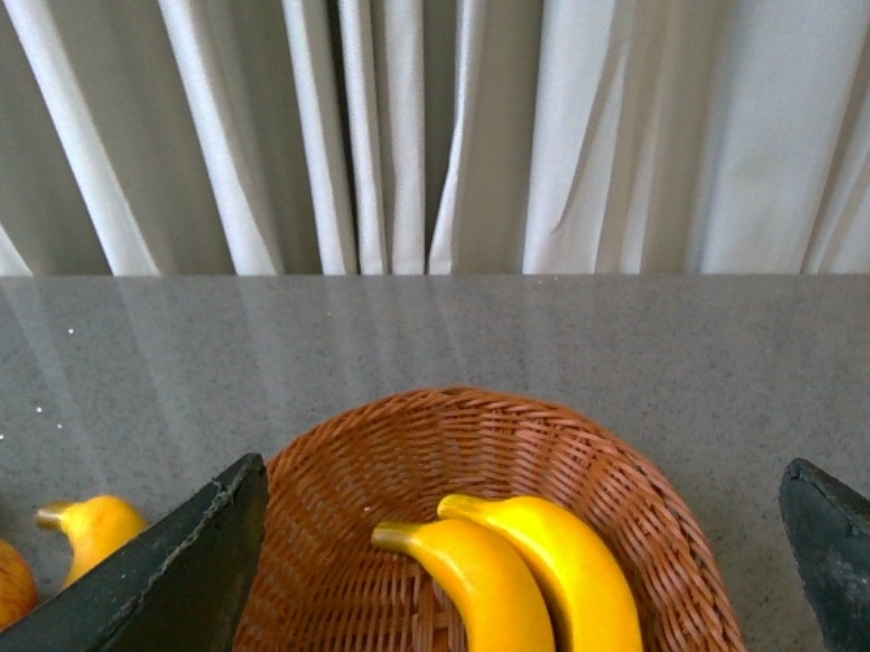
You're trying to reach the wicker basket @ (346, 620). Move left or right?
a: right
b: left
-> b
how far do the fingers have to go forward to get to the wicker basket
a: 21.5 centimeters
b: 12.7 centimeters
-> b
Seen from my wrist camera, is the wicker basket above or below my line, and how far?
a: down: 21.9 centimeters
b: up: 21.9 centimeters
-> a
